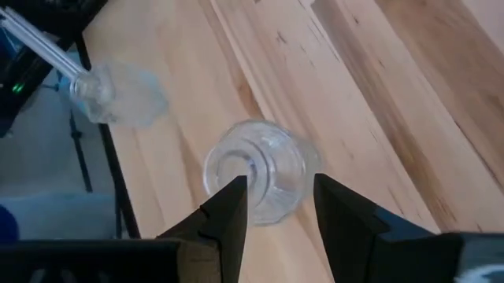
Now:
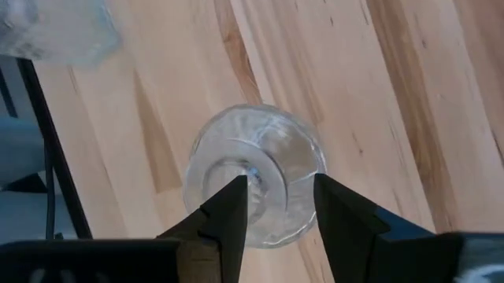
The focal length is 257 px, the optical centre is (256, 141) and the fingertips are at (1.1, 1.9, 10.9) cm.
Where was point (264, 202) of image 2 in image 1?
[261, 189]
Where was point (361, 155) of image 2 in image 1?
[353, 159]
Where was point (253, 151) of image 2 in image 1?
[254, 149]
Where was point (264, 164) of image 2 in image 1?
[262, 160]
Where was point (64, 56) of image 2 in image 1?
[131, 121]
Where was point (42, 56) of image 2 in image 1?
[117, 121]
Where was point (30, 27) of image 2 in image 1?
[111, 101]
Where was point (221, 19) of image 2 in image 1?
[234, 76]
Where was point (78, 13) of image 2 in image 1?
[140, 90]
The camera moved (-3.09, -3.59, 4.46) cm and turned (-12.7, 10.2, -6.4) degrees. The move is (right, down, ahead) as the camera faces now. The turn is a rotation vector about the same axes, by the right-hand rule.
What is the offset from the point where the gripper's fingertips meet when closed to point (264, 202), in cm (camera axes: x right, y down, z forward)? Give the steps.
Same point in image 1: (261, 189)
Lens distortion: small
With the camera's turn undone = (261, 189) rotated by (12.7, -10.2, 6.4) degrees = (213, 129)
Parallax in y = 129 - 202 = -73 px
Pixels from centre = 129 - 141 = -12 px
Depth = (focal length * move down - pixels from centre * move ahead) / parallax = (257 * (-3.59) - (-12) * 4.46) / (-73) = (-922.63 - (-53.52)) / (-73) = -869.11 / (-73) = 11.9 cm
Right of the camera = (x - centre x) * depth / focal length = (264 - 256) * 11.9 / 257 = 0.4 cm
Down from the camera = (y - centre y) * depth / focal length = (202 - 141) * 11.9 / 257 = 2.8 cm
From the fingertips = (right, down, depth) - fingertips = (0.4, 2.8, 11.9) - (1.1, 1.9, 10.9) = (-0.7, 0.9, 1.0) cm
Between the fingers? maybe
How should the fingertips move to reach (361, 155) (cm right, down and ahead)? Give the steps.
Same point in image 1: (353, 159)
Lens distortion: small
With the camera's turn undone = (353, 159) rotated by (12.7, -10.2, 6.4) degrees = (304, 110)
Parallax in x = 304 - 361 = -57 px
Pixels from centre = 304 - 256 = 48 px
Depth = (focal length * move right - pixels from centre * move ahead) / parallax = (257 * (-3.09) - 48 * 4.46) / (-57) = (-794.13 - 214.08) / (-57) = -1008.21 / (-57) = 17.7 cm
Right of the camera = (x - centre x) * depth / focal length = (361 - 256) * 17.7 / 257 = 7.2 cm
Down from the camera = (y - centre y) * depth / focal length = (155 - 141) * 17.7 / 257 = 1.0 cm
From the fingertips = (right, down, depth) - fingertips = (7.2, 1.0, 17.7) - (1.1, 1.9, 10.9) = (6.1, -0.9, 6.8) cm
Between the fingers? no
